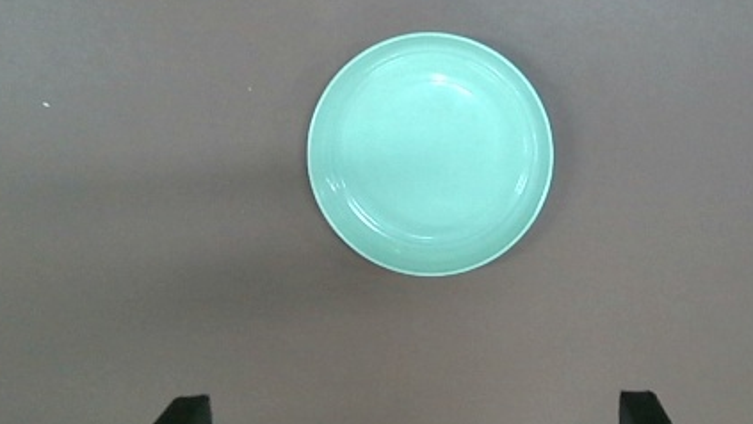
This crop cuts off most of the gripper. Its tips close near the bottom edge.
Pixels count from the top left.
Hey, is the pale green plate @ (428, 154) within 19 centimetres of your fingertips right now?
no
